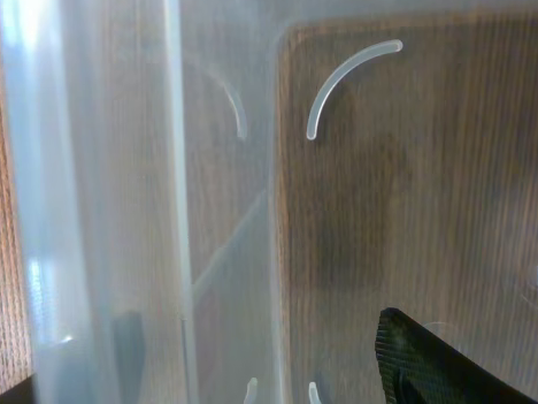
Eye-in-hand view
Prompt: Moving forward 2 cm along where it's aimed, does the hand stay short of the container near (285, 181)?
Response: yes

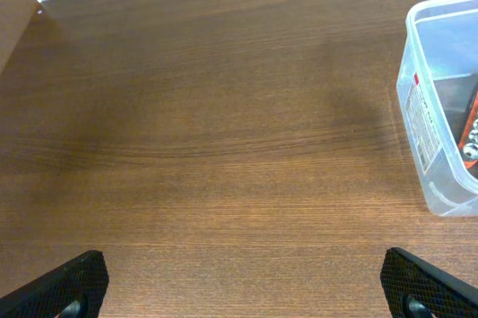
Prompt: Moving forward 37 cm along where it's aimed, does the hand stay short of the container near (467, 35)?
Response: no

